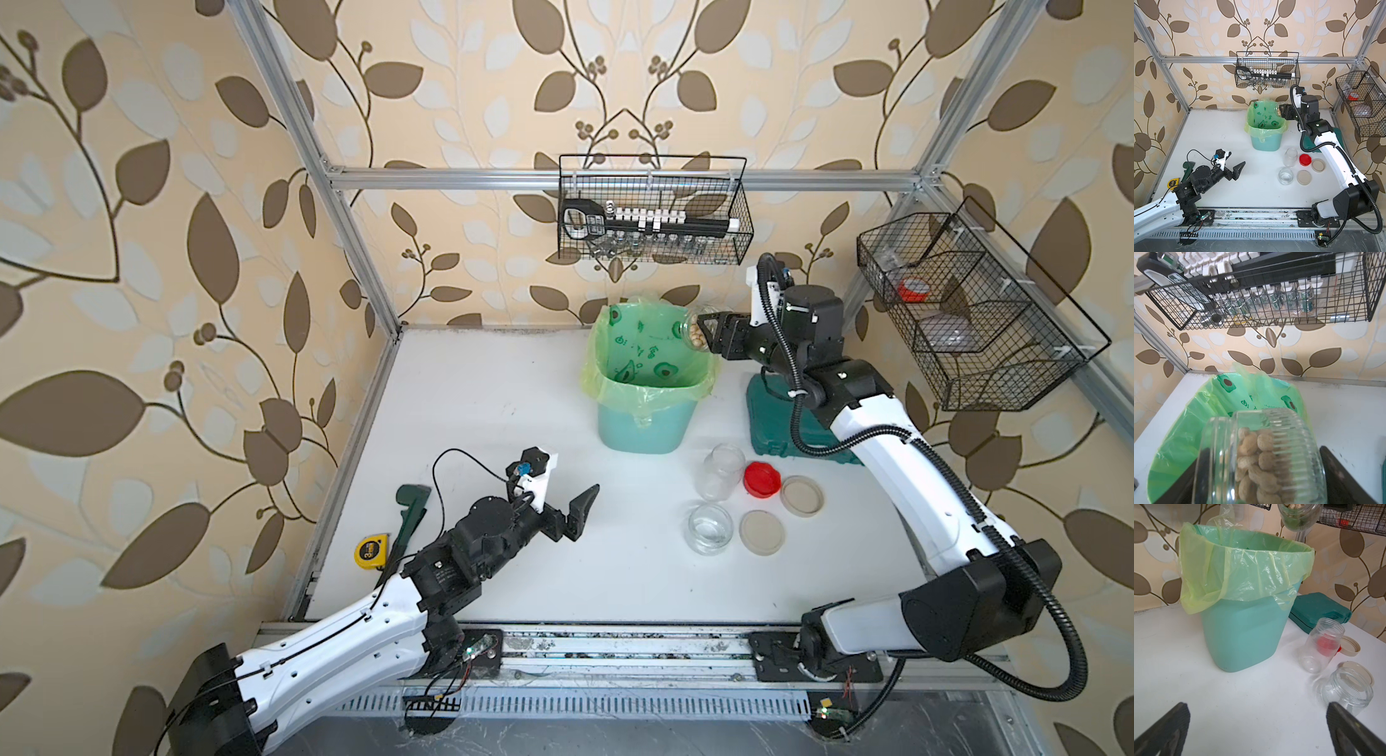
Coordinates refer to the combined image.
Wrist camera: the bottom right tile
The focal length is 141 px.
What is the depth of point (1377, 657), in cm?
46.8
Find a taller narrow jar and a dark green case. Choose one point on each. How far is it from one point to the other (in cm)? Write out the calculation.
Taller narrow jar: pixel (1322, 645), depth ≈ 33.0 cm
Dark green case: pixel (1318, 609), depth ≈ 55.4 cm
Offset in the image plane ≈ 14.2 cm
Depth offset = 55.4 - 33.0 = 22.4 cm
Straight-line distance = √(offset in the image plane² + depth offset²) = √(14.2² + 22.4²) = 26.5 cm
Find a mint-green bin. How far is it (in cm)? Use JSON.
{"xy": [1245, 635], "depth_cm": 27.3}
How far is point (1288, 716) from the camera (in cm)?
28.8
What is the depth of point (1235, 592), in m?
0.19
